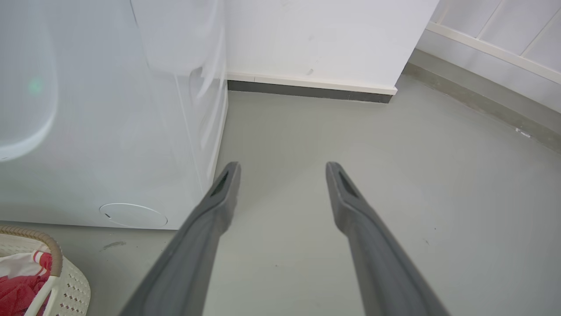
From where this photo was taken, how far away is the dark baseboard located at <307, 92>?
About 35.3 in.
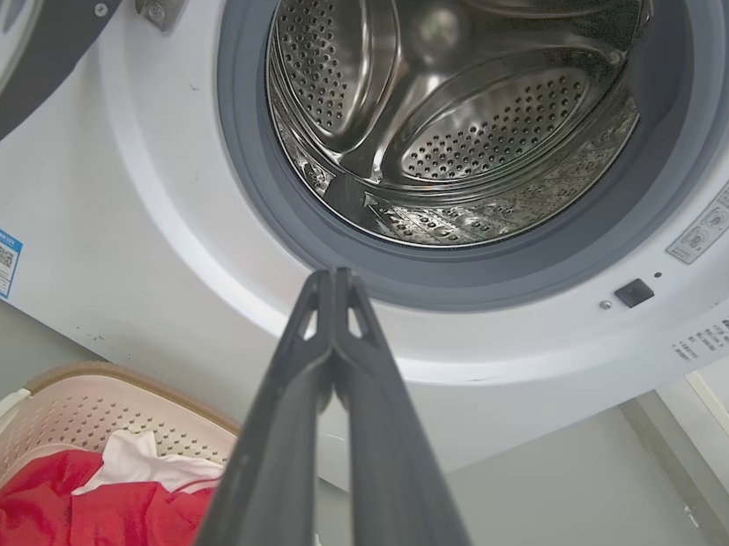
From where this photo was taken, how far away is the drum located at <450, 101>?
About 26.0 in.
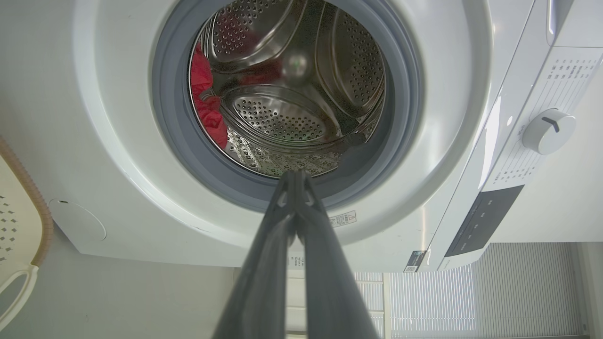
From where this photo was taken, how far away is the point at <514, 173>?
About 12.9 in.
